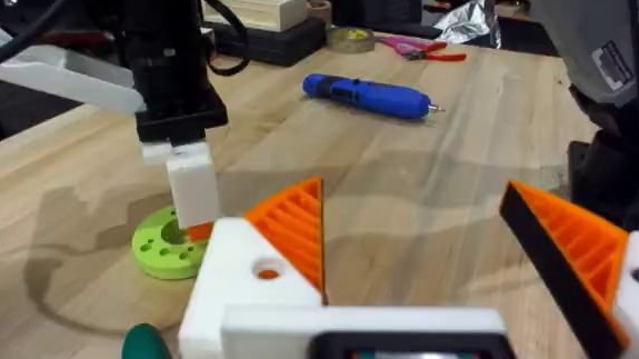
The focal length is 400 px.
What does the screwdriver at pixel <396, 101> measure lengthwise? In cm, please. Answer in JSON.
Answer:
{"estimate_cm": 22.4}
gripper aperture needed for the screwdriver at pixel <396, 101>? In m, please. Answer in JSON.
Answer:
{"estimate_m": 0.043}
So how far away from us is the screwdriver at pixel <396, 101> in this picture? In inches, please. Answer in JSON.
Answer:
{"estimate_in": 23.1}
